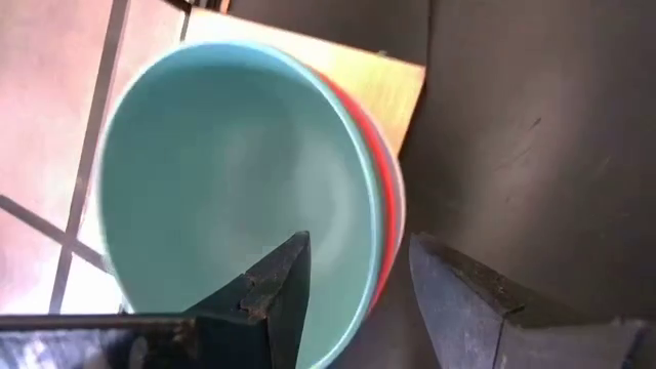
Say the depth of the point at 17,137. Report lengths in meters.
Estimated at 1.607 m.

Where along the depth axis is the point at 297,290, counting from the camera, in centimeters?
Around 8.3 cm.

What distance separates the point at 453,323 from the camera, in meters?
It's 0.076 m away.

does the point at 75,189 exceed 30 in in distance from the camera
Yes.

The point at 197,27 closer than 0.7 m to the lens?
Yes.

